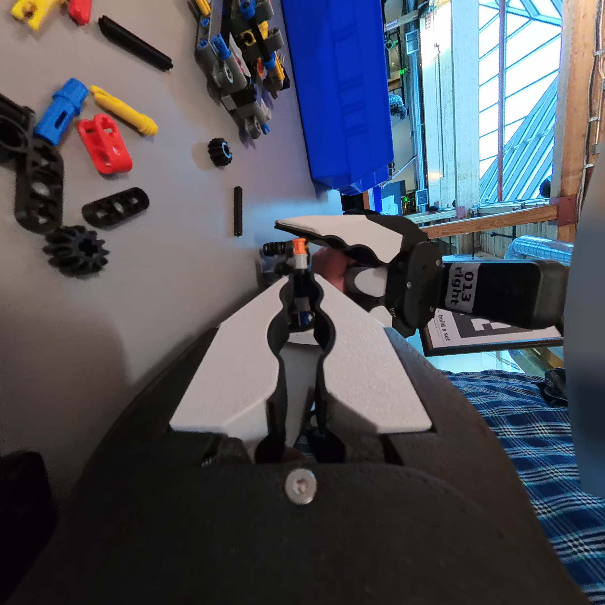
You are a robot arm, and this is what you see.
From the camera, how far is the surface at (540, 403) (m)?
0.267 metres

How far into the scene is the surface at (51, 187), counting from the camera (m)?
0.070 metres

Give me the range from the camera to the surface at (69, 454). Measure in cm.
6.9 centimetres

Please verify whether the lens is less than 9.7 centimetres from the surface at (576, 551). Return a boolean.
false

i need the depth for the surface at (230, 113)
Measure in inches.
6.5 inches

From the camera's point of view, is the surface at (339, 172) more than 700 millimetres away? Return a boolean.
false

